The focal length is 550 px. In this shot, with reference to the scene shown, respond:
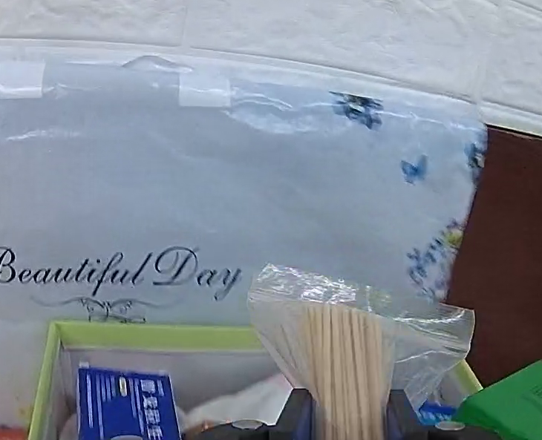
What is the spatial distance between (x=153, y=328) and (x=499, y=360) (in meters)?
0.29

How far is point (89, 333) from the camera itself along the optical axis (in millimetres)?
342

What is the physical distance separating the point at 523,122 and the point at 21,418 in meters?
0.43

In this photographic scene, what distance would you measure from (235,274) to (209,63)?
131mm

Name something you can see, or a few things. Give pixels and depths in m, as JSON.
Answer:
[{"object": "open lime-green carton", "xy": [49, 397], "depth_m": 0.288}]

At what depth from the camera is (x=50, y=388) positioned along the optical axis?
0.29 m

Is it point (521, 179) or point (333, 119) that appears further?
point (521, 179)

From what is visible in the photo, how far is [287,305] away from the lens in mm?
172

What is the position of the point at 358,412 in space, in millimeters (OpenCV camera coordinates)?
(22, 51, 139)

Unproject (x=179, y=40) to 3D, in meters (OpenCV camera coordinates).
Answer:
(-0.056, -0.105, 0.311)

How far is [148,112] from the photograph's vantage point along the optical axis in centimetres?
30.1

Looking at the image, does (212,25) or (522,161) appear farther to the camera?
(522,161)

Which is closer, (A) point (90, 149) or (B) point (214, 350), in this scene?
(A) point (90, 149)

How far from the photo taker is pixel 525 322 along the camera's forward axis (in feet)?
1.38

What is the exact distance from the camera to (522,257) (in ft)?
1.29

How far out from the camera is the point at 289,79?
0.33 meters

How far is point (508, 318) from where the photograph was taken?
0.41 m

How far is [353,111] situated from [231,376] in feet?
0.64
